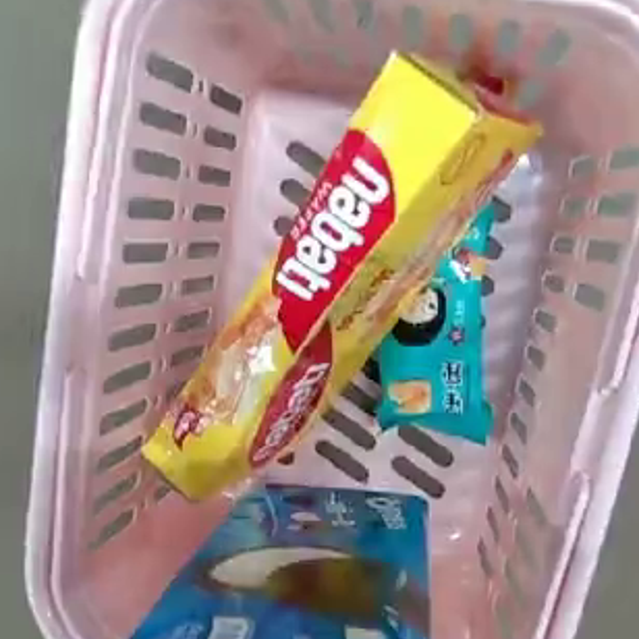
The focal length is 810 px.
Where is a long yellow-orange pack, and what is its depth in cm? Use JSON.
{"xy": [430, 142], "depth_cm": 26.6}
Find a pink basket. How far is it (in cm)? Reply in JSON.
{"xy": [237, 38], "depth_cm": 32.3}
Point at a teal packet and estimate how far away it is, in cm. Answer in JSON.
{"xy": [430, 355], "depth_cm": 37.6}
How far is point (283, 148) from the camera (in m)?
0.398
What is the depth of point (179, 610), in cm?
16.1
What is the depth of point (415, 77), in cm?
26.1
